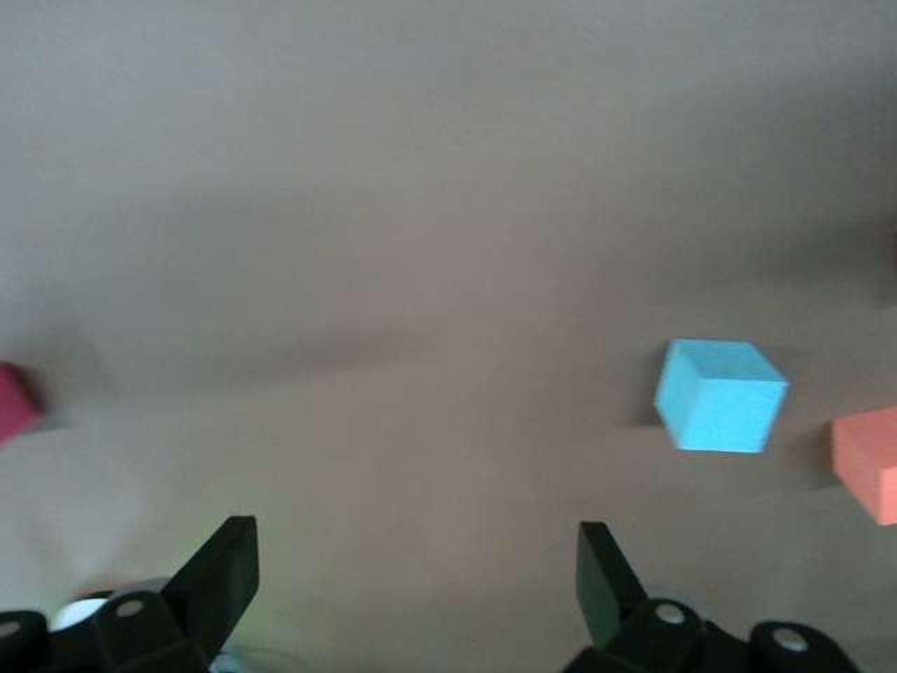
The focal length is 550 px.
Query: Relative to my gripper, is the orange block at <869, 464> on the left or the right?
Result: right
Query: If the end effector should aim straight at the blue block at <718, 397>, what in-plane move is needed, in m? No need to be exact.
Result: 0.19 metres right and 0.01 metres up
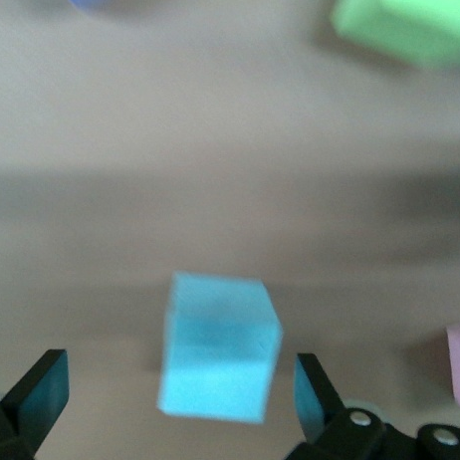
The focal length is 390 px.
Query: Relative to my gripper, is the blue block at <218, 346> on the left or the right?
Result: right
